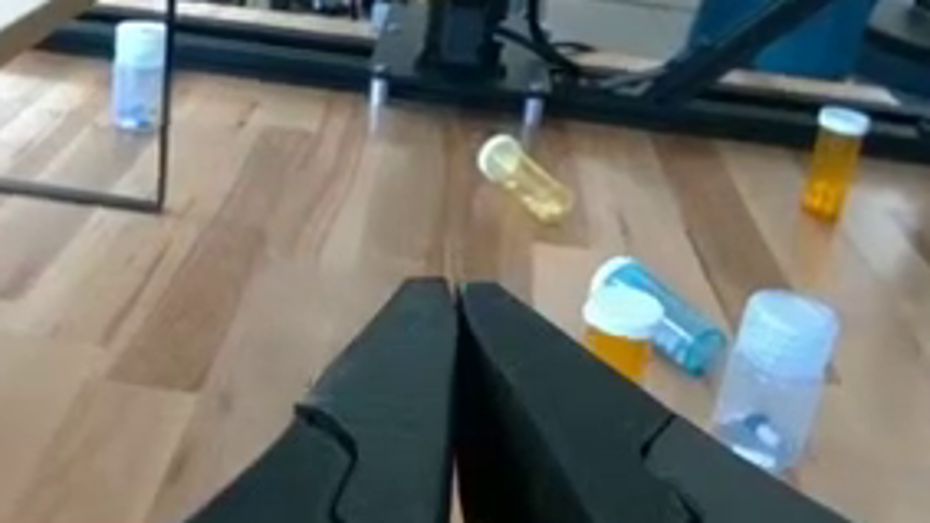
If the robot picked up the yellow bottle located at (507,166), would it need to carry it left or right to reach the blue bottle located at (688,337)? -> right
The yellow bottle located at (507,166) is the target. Which way does the white cap located at (793,323) have to move in the image to reach it, right or left? -> left
Toward the blue bottle located at (688,337), does the yellow bottle located at (507,166) need to move up or down in the image? -> down
